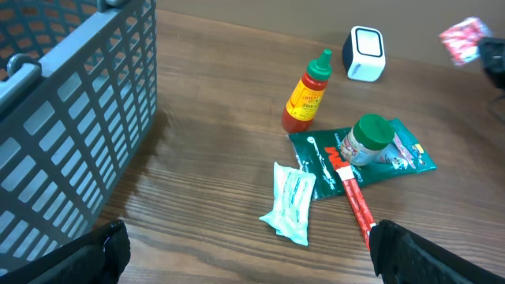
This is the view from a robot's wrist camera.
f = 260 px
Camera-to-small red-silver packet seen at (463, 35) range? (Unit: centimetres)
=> Around 46.7 centimetres.
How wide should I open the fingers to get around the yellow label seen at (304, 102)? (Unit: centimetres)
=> Around 5.2 centimetres.
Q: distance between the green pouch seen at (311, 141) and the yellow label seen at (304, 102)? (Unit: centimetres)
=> Around 8.6 centimetres.
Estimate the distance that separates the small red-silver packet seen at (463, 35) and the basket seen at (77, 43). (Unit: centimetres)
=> Around 60.1 centimetres.
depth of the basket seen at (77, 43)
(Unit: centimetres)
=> Around 18.8 centimetres.
